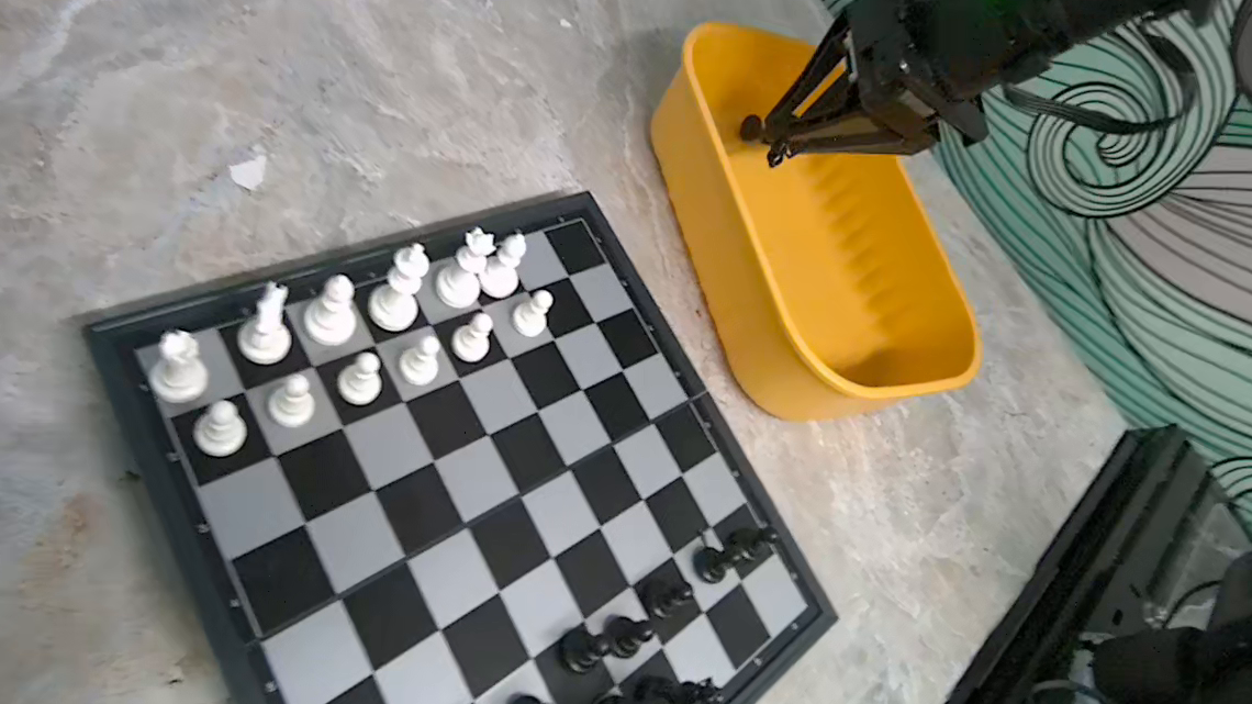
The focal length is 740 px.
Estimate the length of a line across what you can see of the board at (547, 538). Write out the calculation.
True size ≈ 24.6 cm
Edges: (225, 673), (744, 457)
Size in the image = √((744 − 225)² + (673 − 457)²) = 562 px
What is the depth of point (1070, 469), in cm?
55.6
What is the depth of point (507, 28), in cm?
48.0
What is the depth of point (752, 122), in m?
0.53
